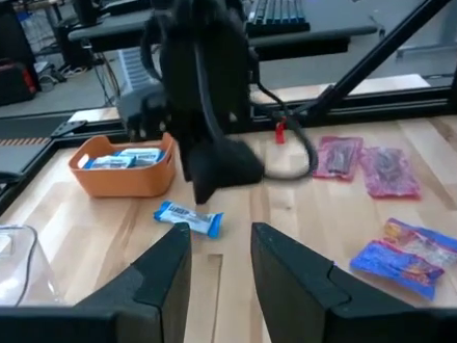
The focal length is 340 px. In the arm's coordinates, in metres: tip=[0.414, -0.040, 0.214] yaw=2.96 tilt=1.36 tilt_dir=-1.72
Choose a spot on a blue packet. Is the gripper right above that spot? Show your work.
Blue packet: pixel (172, 214)
Where the gripper would land: below the image
Gap right in the image: about -0.066 m
Gap up in the image: about 0.271 m
Image right, in the arm's axes = (cos(yaw), sin(yaw)) = (cos(2.96), sin(2.96)) = (-0.984, 0.181)
Image up, in the arm's axes = (-sin(yaw), cos(yaw)) = (-0.181, -0.984)
Move = gap right * image right + gap up * image up = -0.066 * (-0.984, 0.181) + 0.271 * (-0.181, -0.984) = (0.016, -0.279) m
Target = tip + move = (0.414, -0.040) + (0.016, -0.279) = (0.430, -0.319) m
Distance to move = sqrt(0.016^2 + (-0.279)^2) = 0.279 m
Lined up (within 0.02 m)? 0.279 >= 0.02, so no
